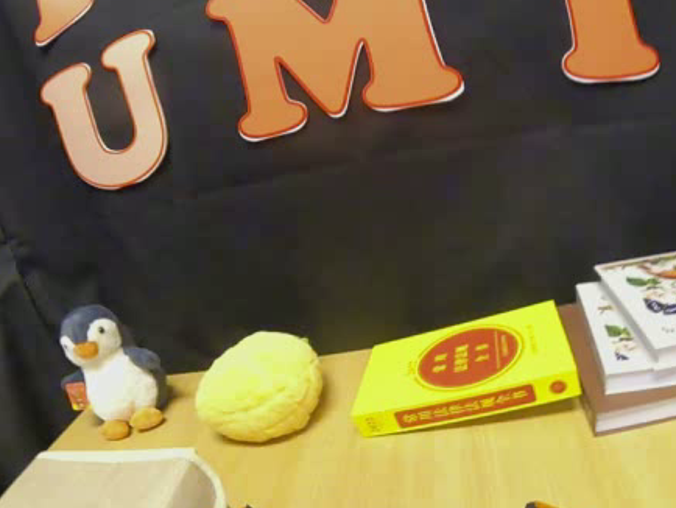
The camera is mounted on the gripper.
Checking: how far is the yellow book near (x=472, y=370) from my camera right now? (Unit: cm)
around 57.9 centimeters
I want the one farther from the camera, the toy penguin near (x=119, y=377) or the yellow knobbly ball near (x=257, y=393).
the toy penguin
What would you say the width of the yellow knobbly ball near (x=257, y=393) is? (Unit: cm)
around 15.7 centimeters
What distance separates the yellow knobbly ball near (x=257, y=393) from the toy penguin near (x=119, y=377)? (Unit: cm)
around 27.9 centimeters
